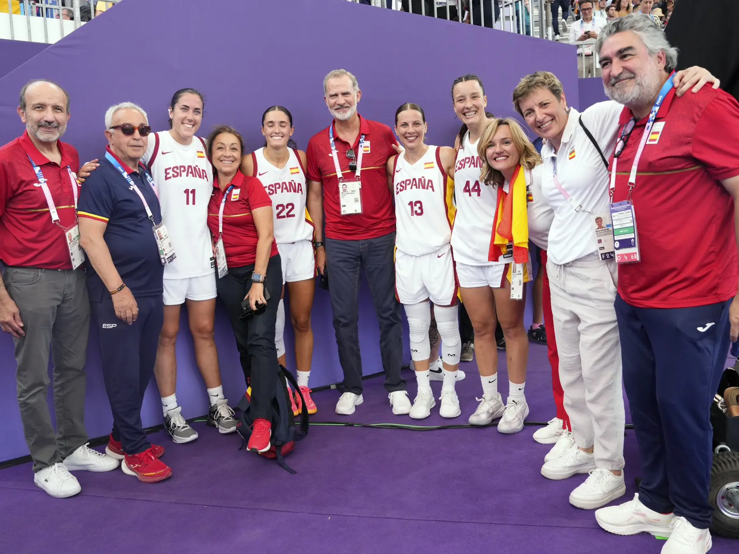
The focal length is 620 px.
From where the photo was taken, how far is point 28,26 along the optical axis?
387 cm

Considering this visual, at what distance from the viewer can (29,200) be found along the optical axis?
2.77m

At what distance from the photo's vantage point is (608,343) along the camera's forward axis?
2399 millimetres

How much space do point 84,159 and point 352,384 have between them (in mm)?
1991

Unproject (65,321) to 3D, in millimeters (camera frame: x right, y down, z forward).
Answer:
(-1432, 211, 2937)

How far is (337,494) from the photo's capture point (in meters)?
2.73

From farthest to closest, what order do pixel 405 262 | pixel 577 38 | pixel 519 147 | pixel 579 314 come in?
pixel 577 38
pixel 405 262
pixel 519 147
pixel 579 314

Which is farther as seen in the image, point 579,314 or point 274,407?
point 274,407

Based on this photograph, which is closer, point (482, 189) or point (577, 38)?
point (482, 189)

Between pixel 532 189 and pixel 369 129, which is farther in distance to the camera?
pixel 369 129

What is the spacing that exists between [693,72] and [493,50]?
3481mm

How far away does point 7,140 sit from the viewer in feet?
10.1

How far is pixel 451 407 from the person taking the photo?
3551mm

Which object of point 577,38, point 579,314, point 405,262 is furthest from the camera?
point 577,38

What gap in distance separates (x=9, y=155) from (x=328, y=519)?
207cm

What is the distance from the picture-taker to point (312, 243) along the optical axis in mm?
3867

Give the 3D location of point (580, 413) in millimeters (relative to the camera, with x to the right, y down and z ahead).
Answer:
(915, 593, 2696)

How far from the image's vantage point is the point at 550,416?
3.48 m

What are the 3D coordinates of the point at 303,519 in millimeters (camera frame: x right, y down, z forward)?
(-265, 983, 2518)

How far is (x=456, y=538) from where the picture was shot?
2.31 m

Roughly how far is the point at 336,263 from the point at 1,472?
81.5 inches

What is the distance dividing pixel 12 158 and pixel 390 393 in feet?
7.74

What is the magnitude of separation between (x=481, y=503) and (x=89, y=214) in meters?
2.13
